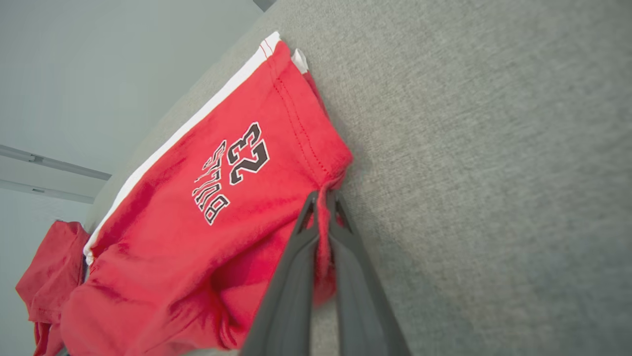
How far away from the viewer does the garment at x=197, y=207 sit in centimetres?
16.0 cm
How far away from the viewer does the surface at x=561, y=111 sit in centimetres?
7.5 cm
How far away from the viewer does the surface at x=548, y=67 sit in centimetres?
8.0 cm
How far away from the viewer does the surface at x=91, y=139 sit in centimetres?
77.1 cm
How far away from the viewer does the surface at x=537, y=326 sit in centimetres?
6.6 cm
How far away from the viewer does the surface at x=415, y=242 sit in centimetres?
9.0 cm
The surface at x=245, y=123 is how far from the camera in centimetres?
16.1 cm
